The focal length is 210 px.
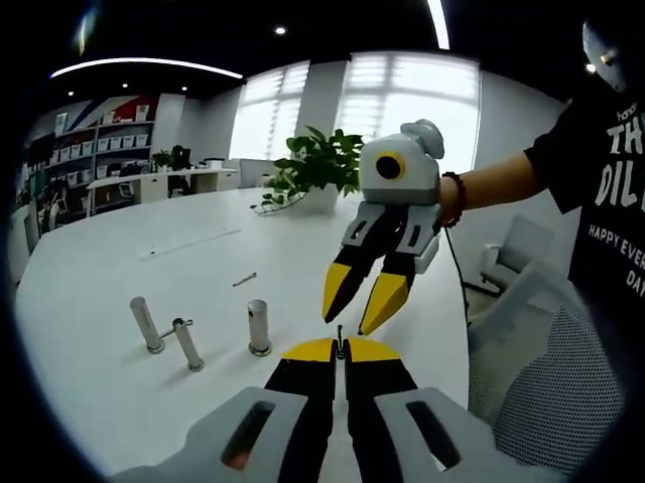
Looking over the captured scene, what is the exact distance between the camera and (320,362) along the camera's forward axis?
81 millimetres

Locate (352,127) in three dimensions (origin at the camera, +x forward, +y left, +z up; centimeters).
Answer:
(248.7, -20.8, 154.3)

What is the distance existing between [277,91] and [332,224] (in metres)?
3.677

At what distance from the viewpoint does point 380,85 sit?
2168mm

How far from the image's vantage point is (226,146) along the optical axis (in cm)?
383.5

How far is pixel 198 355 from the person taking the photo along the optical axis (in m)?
0.158

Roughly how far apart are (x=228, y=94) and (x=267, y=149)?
2.296 meters

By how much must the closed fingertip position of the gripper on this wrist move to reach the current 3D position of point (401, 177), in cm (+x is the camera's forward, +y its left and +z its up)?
(6.0, -5.4, 11.8)

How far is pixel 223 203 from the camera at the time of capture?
79.9 cm

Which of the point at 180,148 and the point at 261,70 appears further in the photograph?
the point at 261,70

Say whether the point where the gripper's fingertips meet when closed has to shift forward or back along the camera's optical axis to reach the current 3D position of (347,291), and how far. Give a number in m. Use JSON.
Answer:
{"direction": "forward", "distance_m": 0.050}

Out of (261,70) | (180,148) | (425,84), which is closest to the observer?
(425,84)

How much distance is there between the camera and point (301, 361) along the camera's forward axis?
81 mm

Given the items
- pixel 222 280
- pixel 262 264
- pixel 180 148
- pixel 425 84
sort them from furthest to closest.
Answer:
pixel 180 148
pixel 425 84
pixel 262 264
pixel 222 280

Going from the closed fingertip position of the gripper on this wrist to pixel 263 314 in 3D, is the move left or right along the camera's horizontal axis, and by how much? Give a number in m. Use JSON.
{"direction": "left", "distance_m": 0.072}

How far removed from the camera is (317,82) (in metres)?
2.483

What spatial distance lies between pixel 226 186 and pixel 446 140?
3084mm

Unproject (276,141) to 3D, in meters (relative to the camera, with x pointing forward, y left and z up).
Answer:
(3.189, 1.002, 1.746)

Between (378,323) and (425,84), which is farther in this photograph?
(425,84)

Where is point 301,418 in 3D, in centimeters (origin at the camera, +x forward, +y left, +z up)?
(4.7, 1.0, -5.1)

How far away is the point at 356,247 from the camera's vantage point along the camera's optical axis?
0.605 ft

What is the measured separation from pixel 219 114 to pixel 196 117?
851mm

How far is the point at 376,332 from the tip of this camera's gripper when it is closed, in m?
0.171

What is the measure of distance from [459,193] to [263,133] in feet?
12.890

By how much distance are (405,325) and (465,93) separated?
9.180 feet

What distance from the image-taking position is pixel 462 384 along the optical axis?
182 millimetres

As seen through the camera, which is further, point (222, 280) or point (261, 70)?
point (261, 70)
